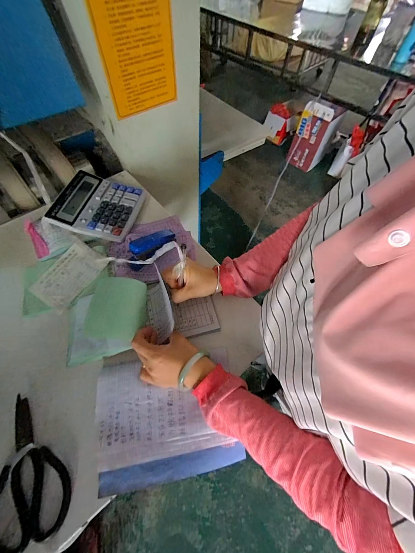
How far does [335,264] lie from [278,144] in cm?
238.2

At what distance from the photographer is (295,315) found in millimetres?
273

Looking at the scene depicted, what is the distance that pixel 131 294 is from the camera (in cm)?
40.4

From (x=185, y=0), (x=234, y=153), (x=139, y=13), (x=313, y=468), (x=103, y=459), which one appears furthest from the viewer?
(x=234, y=153)

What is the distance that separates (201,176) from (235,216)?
73.8cm

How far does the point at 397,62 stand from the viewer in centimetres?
141.6

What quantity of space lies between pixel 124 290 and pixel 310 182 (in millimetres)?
2004

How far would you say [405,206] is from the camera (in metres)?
0.161

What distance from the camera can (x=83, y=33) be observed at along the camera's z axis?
0.403 metres

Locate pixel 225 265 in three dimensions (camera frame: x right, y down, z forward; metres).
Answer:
(0.033, -0.020, 0.412)

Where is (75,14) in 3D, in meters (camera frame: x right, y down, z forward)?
(-0.226, -0.447, 0.393)

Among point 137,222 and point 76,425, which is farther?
point 137,222

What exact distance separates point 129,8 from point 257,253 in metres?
0.475

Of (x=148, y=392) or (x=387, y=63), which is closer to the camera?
(x=148, y=392)

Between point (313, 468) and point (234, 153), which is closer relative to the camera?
point (313, 468)

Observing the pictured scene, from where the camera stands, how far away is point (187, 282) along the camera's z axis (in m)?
0.394

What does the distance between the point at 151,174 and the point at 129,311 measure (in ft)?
1.471

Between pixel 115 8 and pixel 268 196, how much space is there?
1.603m

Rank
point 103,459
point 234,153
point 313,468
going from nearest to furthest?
point 313,468 → point 103,459 → point 234,153

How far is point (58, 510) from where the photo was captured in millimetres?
293

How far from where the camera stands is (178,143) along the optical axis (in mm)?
684

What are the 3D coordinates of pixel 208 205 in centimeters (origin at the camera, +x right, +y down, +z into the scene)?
(1.0, -53.3, 171.7)

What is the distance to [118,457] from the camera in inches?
12.55
